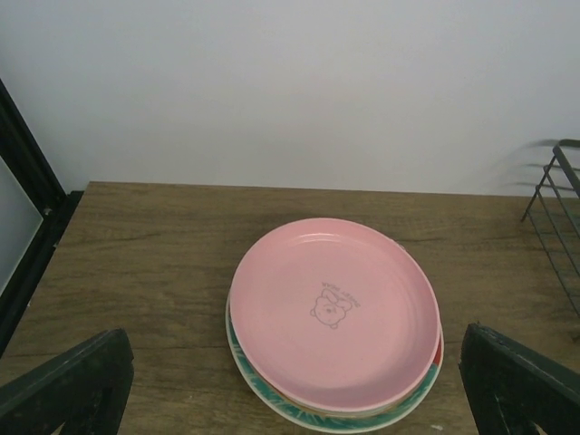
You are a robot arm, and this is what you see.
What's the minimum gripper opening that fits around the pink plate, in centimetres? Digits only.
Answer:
19.5
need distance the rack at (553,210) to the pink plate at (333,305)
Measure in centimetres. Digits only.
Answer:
39.3
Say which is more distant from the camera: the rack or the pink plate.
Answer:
rack
